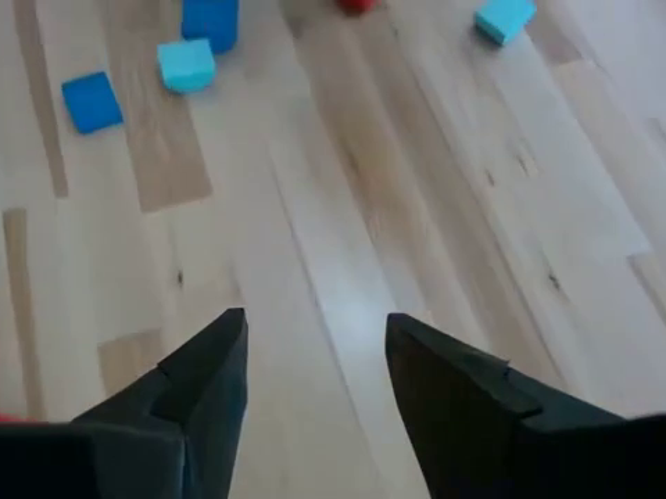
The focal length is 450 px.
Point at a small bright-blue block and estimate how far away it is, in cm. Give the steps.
Position in the image: (90, 99)
Edge pixels: (83, 76), (99, 128)
Span in the image = √((99 - 83)² + (128 - 76)²) = 54 px
Actual span ≈ 3.6 cm
Distance = focal length · actual span / span in the image = 450 · 3.6 / 54 = 30.0 cm
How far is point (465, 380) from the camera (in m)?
0.07
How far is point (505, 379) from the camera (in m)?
0.07
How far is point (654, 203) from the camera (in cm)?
29.9
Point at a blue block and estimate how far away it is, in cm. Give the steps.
Position in the image: (201, 25)
Edge pixels: (182, 27), (237, 27)
Span in the image = 237 - 182 = 55 px
Actual span ≈ 3.8 cm
Distance = focal length · actual span / span in the image = 450 · 3.8 / 55 = 31.1 cm
